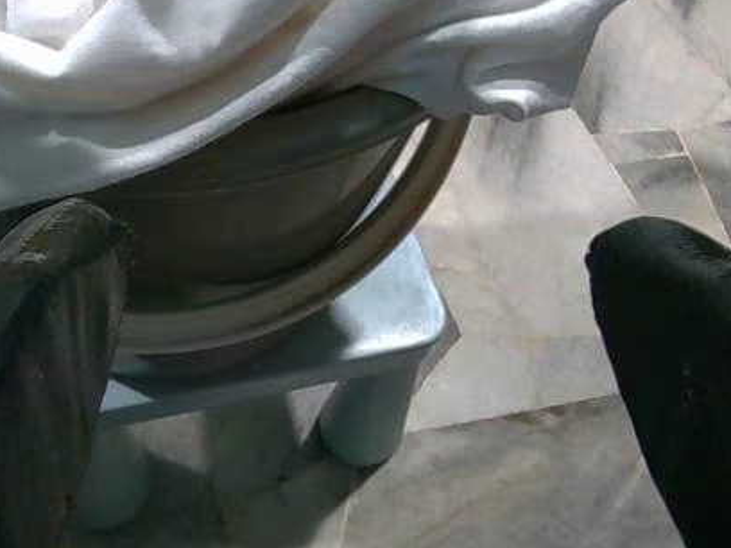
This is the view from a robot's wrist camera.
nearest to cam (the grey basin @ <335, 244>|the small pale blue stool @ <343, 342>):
grey basin
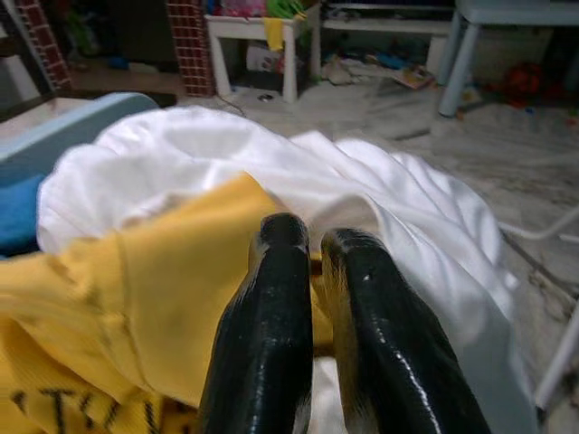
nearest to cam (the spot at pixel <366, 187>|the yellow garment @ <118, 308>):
yellow garment @ <118, 308>
